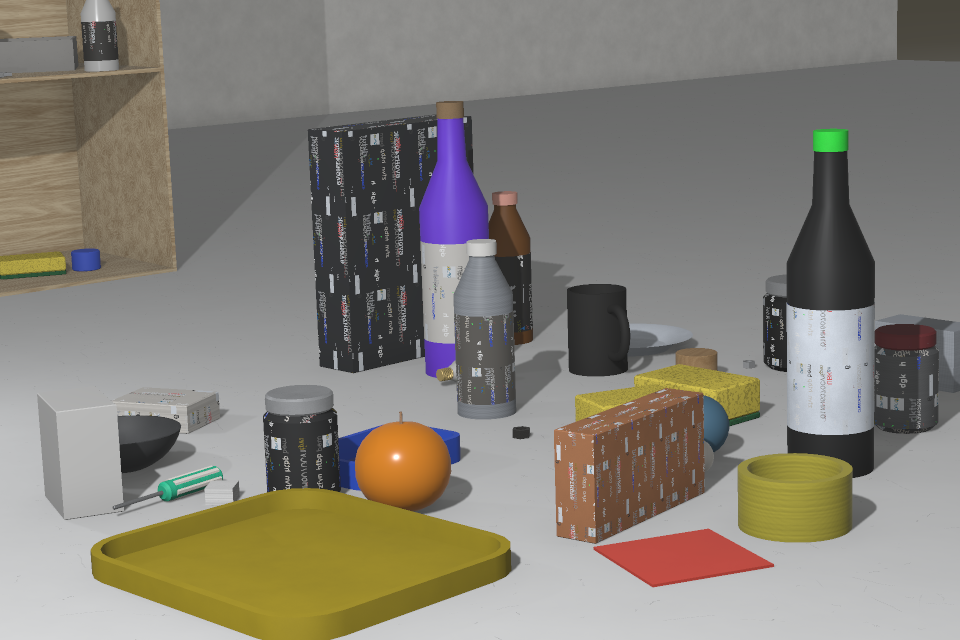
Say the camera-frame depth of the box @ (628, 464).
Approximately 1.56 m.
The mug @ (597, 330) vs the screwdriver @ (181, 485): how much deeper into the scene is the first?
The mug @ (597, 330) is 0.42 m farther back.
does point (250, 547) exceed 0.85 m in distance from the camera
Yes.
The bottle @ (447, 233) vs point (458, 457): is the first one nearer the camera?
No.
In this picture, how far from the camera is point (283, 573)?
Its depth is about 1.48 m.
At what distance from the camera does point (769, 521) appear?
It's roughly 1.52 m from the lens.
